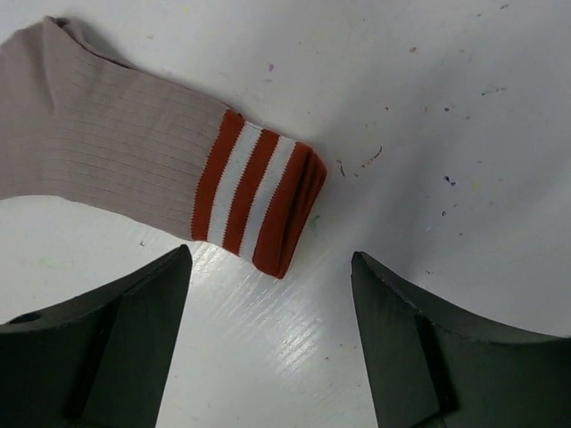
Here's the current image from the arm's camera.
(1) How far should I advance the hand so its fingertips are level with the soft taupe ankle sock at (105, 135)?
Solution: 0.079 meters
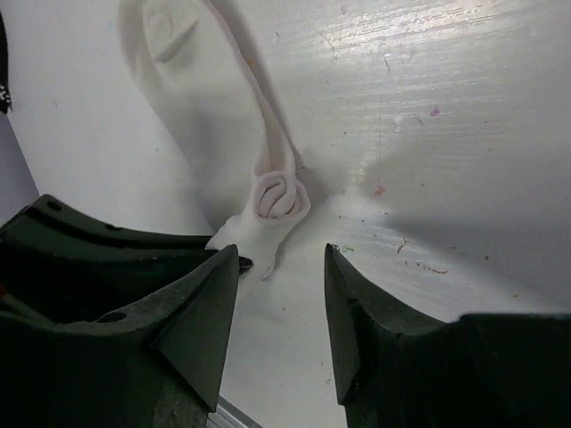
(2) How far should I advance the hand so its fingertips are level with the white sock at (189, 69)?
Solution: 0.111 meters
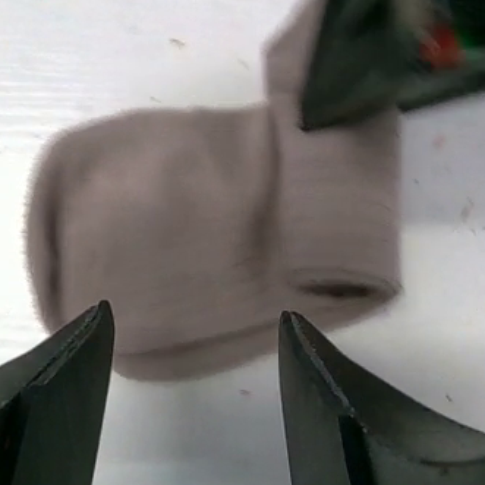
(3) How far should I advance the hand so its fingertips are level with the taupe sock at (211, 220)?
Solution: 0.052 meters
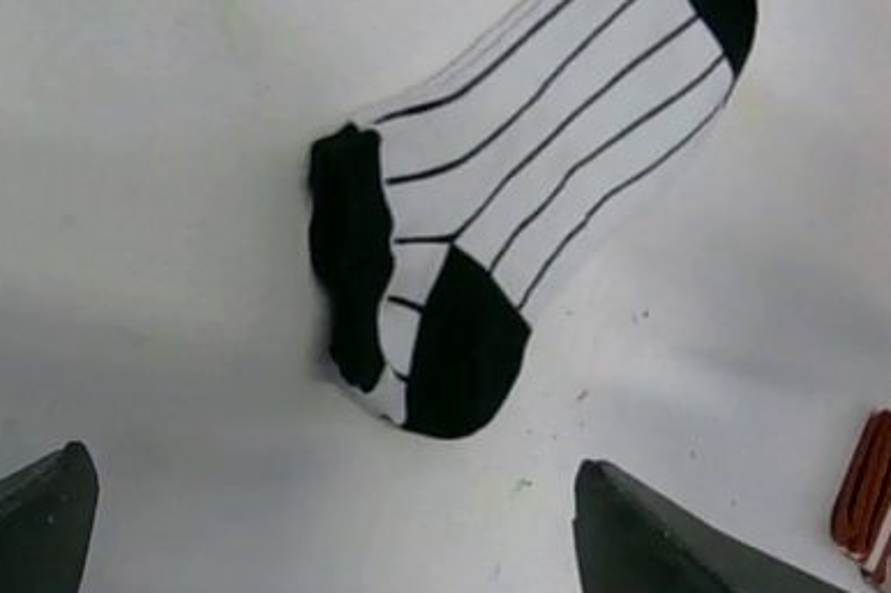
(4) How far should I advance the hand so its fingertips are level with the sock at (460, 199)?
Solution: 0.131 meters
